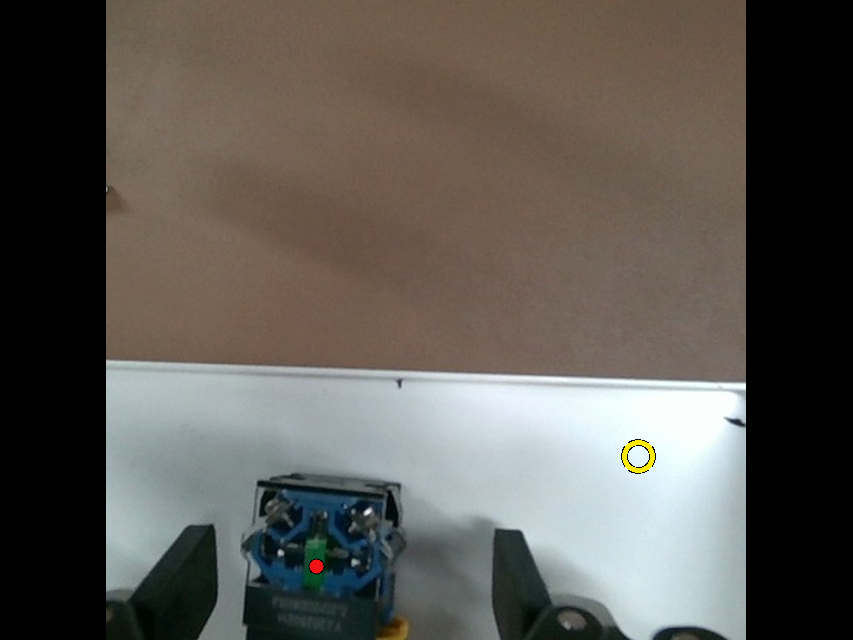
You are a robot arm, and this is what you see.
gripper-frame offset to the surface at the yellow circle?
3.1 inches right; 1.0 inches up; 0.1 inches forward.

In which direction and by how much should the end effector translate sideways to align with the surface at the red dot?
0.4 inches left.

